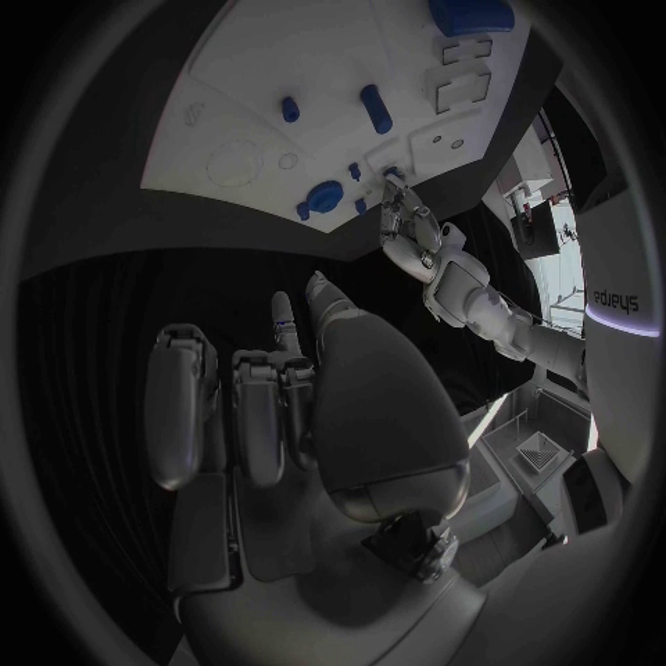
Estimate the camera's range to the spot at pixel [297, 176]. approx. 8.6 inches
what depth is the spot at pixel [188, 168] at approx. 5.0 inches
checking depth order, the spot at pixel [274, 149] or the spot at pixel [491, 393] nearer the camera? the spot at pixel [274, 149]
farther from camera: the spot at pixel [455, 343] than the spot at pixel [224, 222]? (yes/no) yes
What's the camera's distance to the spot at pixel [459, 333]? approx. 42.2 inches
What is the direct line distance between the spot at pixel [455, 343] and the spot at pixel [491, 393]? approx. 21.4 inches
